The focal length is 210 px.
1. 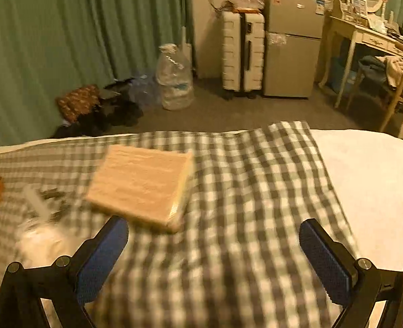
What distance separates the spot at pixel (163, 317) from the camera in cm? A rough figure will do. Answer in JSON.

{"answer_cm": 13}

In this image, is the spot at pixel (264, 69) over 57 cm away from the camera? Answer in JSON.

{"answer": true}

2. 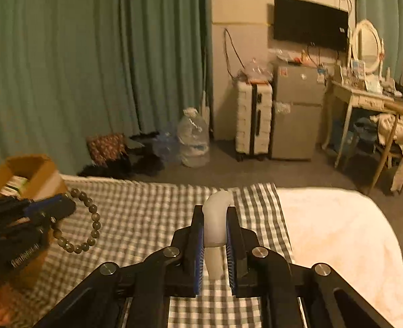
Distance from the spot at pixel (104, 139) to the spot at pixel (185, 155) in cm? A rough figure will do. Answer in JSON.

{"answer_cm": 74}

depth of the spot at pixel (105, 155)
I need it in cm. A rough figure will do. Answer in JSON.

{"answer_cm": 161}

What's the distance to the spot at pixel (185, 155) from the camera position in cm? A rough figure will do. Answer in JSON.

{"answer_cm": 159}

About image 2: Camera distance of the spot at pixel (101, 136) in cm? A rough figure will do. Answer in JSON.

{"answer_cm": 168}

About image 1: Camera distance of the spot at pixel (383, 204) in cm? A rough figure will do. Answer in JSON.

{"answer_cm": 17}

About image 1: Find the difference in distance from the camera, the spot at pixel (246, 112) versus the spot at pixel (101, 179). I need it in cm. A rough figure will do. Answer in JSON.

{"answer_cm": 111}

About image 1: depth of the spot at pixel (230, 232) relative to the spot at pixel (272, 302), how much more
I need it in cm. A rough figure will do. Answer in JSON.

{"answer_cm": 5}

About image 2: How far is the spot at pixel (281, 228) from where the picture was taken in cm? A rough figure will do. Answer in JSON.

{"answer_cm": 36}

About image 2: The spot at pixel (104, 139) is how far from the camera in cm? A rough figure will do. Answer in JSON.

{"answer_cm": 166}

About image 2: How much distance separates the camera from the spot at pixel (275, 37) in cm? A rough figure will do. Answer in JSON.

{"answer_cm": 140}

